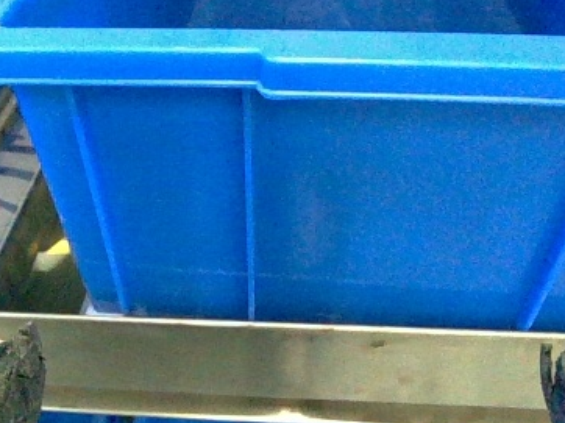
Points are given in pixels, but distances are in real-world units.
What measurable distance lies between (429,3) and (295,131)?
1.474 ft

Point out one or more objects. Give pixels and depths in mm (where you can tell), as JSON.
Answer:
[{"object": "steel rail", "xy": [289, 369]}, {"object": "blue box", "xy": [369, 89], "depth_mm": 206}]

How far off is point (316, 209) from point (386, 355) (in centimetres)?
7.5

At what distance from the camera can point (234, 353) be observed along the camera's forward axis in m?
0.287

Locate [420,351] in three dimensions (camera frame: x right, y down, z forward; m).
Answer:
(0.061, 0.063, 0.280)

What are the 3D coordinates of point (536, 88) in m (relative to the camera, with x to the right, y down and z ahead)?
(0.081, -0.039, 0.205)

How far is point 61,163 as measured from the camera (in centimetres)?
25.2

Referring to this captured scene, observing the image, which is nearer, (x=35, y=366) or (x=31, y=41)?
(x=35, y=366)

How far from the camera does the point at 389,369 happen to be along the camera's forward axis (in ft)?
0.950

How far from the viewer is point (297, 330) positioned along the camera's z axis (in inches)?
10.68

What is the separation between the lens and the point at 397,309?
0.311 m

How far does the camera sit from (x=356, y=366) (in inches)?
11.39

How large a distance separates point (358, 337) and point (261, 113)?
11.1cm

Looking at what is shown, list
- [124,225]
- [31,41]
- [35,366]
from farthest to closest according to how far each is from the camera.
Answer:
[124,225] → [31,41] → [35,366]

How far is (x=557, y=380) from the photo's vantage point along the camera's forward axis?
10.2cm

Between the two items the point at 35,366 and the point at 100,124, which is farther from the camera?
the point at 100,124

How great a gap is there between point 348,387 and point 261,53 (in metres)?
0.172

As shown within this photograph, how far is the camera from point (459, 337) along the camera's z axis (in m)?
0.272
